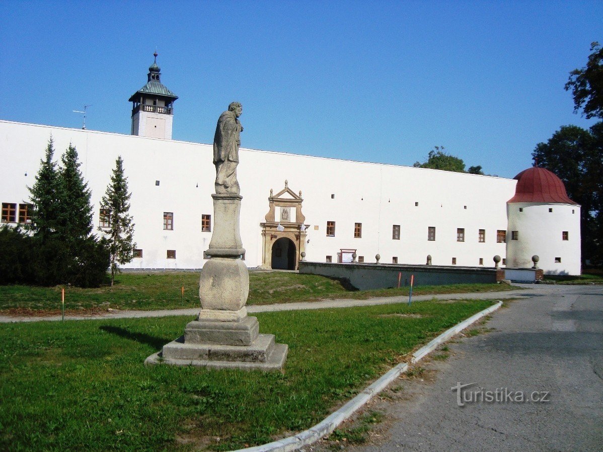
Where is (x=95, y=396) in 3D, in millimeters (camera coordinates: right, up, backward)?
(-2146, -1781, -5594)

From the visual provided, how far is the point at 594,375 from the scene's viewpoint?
724cm

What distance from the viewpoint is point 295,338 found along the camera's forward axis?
955 centimetres

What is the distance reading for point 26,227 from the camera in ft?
96.6

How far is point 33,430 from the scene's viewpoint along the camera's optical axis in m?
4.62

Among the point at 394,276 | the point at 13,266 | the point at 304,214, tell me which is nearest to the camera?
the point at 13,266

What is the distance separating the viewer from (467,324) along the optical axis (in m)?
11.8

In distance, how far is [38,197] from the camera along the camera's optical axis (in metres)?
28.5

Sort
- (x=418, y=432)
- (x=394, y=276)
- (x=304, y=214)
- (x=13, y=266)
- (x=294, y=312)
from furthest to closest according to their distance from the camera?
(x=304, y=214) > (x=394, y=276) > (x=13, y=266) > (x=294, y=312) > (x=418, y=432)

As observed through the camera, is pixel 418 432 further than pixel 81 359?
No

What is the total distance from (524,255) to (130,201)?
35871 millimetres

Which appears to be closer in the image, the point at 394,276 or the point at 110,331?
the point at 110,331

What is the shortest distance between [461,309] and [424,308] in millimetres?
996

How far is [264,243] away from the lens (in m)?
43.8

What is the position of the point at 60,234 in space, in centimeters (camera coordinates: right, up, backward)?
(-1239, -41, -2752)

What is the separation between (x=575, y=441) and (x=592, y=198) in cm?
6535

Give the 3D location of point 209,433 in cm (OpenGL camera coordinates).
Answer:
(-82, -185, -477)

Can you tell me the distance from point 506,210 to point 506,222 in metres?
1.29

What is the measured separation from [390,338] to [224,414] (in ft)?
16.5

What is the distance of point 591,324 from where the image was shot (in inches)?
476

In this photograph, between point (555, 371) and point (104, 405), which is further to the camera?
point (555, 371)

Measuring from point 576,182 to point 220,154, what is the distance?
62861mm

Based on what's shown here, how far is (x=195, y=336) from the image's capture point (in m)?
7.32
